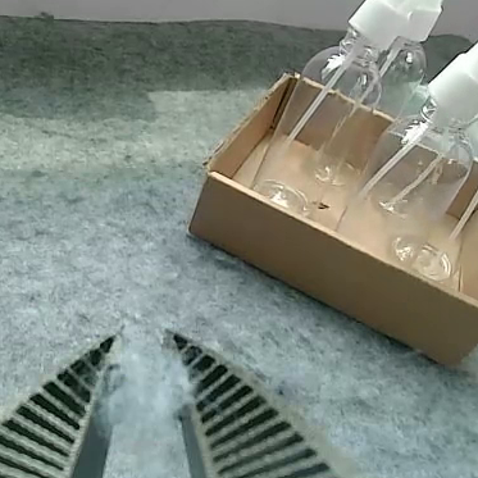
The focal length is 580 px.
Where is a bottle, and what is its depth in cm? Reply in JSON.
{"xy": [345, 69], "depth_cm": 28.9}
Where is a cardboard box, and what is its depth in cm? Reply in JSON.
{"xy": [441, 319], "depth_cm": 27.5}
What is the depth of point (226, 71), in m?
0.471
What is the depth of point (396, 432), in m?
0.256
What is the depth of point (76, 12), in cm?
46.7
